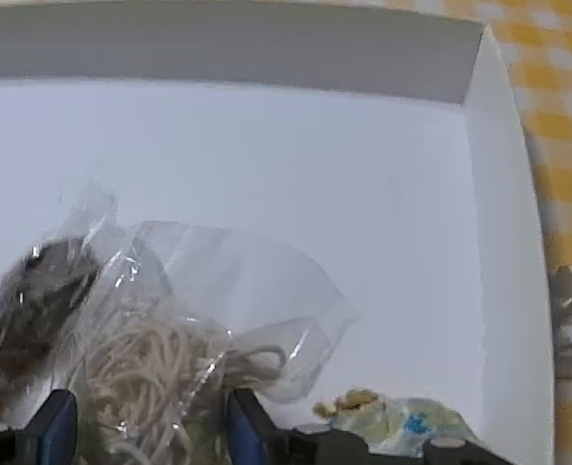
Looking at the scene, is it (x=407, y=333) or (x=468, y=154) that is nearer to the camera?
(x=407, y=333)

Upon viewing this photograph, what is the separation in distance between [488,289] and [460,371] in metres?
0.036

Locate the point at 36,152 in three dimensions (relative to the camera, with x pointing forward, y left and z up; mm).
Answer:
(284, 120, 40)

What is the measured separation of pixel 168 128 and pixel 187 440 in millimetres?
193

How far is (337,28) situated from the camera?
0.283 m

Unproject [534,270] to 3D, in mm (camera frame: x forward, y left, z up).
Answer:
(197, -84, -12)

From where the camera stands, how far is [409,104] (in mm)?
300

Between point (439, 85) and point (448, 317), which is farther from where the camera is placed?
point (439, 85)

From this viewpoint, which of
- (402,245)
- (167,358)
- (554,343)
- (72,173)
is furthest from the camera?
(72,173)

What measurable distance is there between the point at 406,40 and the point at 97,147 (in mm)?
156

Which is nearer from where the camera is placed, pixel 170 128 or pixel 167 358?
pixel 167 358

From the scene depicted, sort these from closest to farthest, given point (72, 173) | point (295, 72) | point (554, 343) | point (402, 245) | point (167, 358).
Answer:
point (167, 358), point (554, 343), point (402, 245), point (72, 173), point (295, 72)

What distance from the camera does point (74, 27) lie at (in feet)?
0.962

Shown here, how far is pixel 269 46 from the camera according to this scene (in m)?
0.294

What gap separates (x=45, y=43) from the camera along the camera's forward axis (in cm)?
30.1

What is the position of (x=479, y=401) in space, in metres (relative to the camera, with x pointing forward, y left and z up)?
(0.217, -0.073, -0.060)

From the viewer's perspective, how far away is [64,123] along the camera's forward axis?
295mm

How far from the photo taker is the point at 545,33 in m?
0.348

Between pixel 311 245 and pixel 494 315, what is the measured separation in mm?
79

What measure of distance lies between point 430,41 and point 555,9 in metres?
0.149

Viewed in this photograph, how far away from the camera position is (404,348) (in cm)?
22.9

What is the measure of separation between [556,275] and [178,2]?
0.686 ft

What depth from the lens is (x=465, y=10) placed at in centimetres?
35.7
